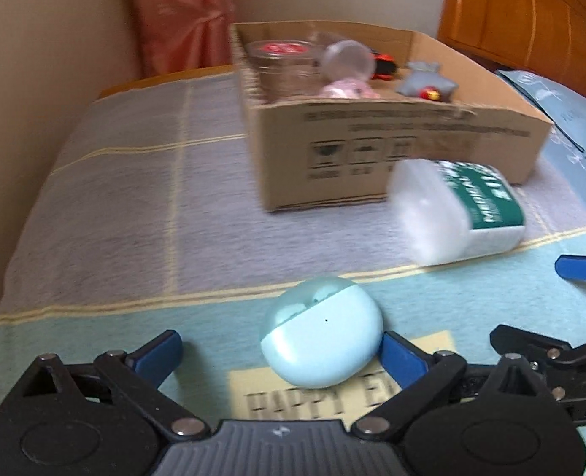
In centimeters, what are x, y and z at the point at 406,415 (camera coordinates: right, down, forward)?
(2.7, 4.0, 6.1)

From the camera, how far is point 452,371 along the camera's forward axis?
8.0 cm

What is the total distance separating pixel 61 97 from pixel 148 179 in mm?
278

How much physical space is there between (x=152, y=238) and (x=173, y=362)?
90 mm

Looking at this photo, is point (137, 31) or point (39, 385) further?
point (137, 31)

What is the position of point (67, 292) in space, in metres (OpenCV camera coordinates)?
(-0.139, 0.031, 0.155)

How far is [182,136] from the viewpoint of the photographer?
0.26m

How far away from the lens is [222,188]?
21.6 centimetres

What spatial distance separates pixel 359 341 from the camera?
129 millimetres

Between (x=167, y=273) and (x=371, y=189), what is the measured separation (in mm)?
140

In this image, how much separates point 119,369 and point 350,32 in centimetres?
41.3

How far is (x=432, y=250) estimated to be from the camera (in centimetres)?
17.0

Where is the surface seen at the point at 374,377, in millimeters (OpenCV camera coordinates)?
(40, 68, 140)

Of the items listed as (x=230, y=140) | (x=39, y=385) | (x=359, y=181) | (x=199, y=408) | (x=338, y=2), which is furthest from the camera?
(x=338, y=2)

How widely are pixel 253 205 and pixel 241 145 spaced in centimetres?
7.2

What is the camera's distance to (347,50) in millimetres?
270

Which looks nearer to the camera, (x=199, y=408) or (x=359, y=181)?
(x=199, y=408)

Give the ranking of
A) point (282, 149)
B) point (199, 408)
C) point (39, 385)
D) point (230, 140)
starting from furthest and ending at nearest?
point (230, 140), point (282, 149), point (199, 408), point (39, 385)

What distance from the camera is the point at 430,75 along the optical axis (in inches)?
9.56

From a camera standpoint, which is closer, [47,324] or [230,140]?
[47,324]

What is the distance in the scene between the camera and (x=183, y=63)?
61.5cm

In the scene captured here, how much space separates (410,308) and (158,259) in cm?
14.9

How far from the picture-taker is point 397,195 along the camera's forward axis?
194 mm
